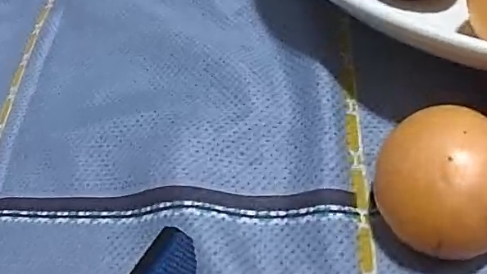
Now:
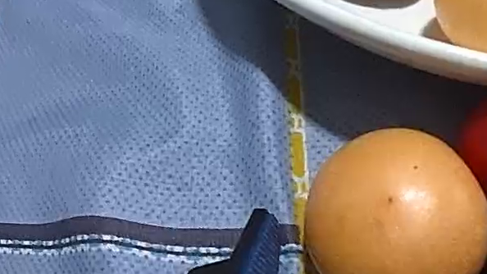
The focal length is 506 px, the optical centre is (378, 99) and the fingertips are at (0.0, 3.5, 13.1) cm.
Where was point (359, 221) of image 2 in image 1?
[424, 179]
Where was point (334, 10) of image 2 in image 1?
[383, 12]
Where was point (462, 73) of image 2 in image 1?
out of view
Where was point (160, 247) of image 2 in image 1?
[235, 211]
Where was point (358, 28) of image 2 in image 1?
[404, 27]
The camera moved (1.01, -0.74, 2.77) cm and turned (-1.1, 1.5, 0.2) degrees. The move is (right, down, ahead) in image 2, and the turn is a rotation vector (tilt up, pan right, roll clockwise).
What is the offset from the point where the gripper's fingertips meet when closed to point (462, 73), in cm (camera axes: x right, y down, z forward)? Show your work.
Same point in image 1: out of view, so can't triangulate
Estimated depth ≈ 11.9 cm
Right of the camera = (x - centre x) * depth / focal length = (462 - 378) * 11.9 / 506 = 2.0 cm
Down from the camera = (y - centre y) * depth / focal length = (73 - 99) * 11.9 / 506 = -0.6 cm
Offset = (right, down, depth) - fingertips = (2.0, -0.6, 11.9) - (0.0, 3.5, 13.1) = (2.0, -4.1, -1.2) cm
Would closing now pinch that exact spot? no
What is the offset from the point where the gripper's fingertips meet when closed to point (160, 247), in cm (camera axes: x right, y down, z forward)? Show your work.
Same point in image 1: (235, 211)
Lens distortion: too large to triangulate
Estimated depth ≈ 12.3 cm
Right of the camera ≈ -5.9 cm
Down from the camera ≈ 4.0 cm
Offset = (right, down, depth) - fingertips = (-5.9, 4.0, 12.3) - (0.0, 3.5, 13.1) = (-5.9, 0.5, -0.8) cm
Would closing now pinch that exact spot? no
